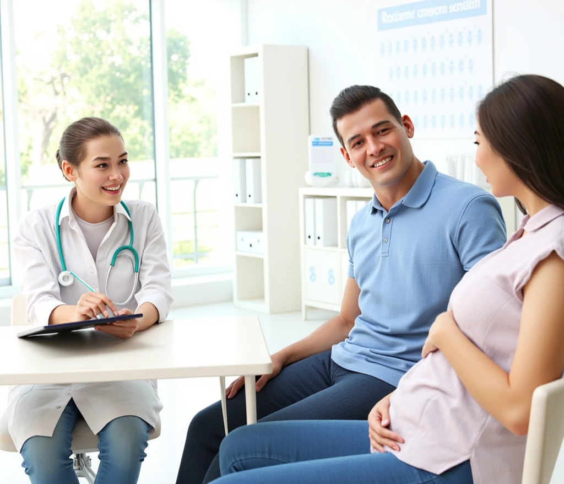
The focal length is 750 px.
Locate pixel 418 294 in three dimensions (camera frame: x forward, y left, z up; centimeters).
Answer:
(171, -31, -12)

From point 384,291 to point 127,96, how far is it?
4134 millimetres

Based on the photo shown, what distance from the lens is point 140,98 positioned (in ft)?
18.2

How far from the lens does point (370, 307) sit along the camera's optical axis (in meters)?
1.82

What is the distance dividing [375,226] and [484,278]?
0.66 m

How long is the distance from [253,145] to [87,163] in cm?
345

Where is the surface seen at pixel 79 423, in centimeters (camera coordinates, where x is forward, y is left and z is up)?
(183, 49, -44)

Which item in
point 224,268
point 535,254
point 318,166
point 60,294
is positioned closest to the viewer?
point 535,254

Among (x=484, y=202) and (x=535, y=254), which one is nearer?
(x=535, y=254)

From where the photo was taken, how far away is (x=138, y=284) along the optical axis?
2084 millimetres

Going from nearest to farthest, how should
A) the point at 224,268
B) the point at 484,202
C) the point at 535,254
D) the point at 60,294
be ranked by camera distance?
the point at 535,254
the point at 484,202
the point at 60,294
the point at 224,268

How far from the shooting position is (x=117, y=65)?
543 centimetres

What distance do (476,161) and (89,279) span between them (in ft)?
3.67

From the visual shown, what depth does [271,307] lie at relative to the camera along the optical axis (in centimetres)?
523

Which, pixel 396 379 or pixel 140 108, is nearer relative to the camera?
pixel 396 379

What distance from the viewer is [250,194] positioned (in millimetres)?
5324

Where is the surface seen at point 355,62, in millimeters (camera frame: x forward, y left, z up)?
(4988, -486, 1189)

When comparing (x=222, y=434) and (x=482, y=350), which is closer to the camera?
(x=482, y=350)

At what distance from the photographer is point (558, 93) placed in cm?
121

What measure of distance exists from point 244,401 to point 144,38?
4.25m

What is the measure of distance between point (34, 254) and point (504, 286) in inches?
49.5

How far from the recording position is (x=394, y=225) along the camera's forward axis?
1796mm

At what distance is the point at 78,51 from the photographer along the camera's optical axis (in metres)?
5.27
